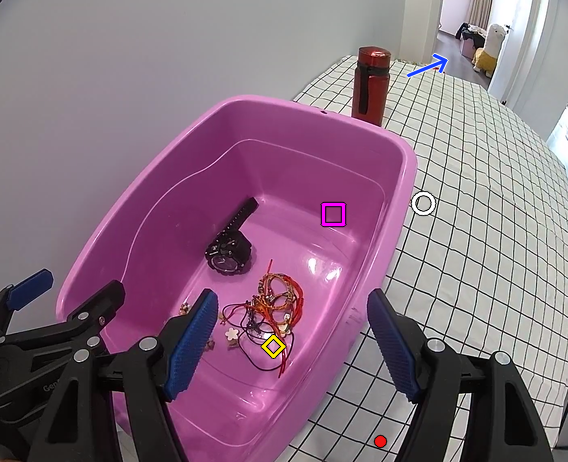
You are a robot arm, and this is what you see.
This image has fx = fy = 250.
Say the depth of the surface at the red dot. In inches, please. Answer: 8.9 inches
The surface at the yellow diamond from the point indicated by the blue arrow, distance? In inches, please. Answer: 152.8 inches
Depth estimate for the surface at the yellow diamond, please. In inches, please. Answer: 12.1 inches
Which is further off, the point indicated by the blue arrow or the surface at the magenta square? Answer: the point indicated by the blue arrow
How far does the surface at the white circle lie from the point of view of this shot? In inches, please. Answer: 15.6 inches
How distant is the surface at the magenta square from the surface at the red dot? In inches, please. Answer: 13.5 inches
